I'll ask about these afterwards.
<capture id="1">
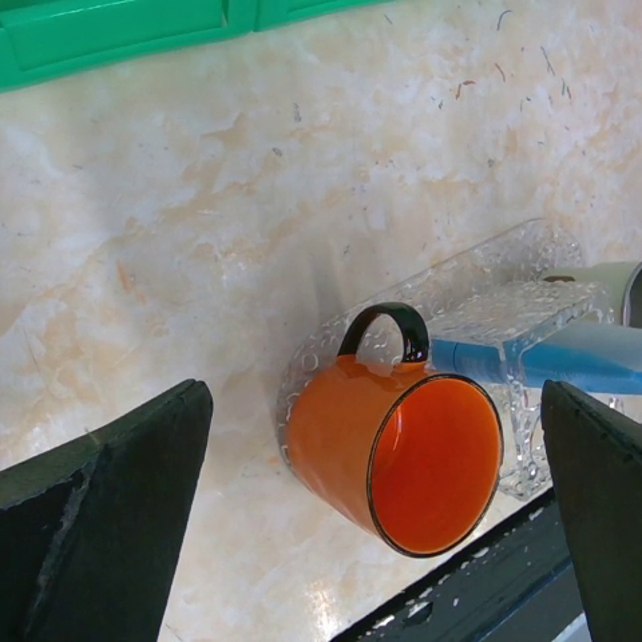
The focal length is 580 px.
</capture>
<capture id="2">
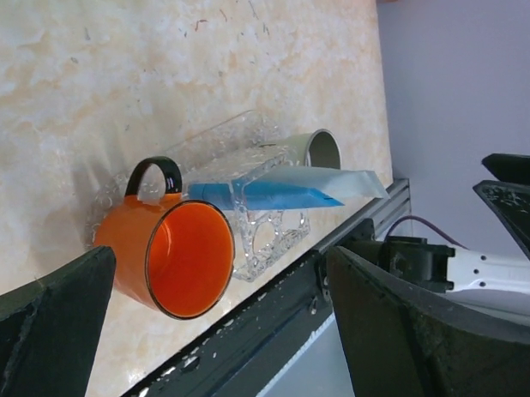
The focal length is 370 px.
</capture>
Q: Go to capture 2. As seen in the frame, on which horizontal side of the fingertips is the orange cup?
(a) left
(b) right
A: a
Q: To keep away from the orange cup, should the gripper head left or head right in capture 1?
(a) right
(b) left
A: b
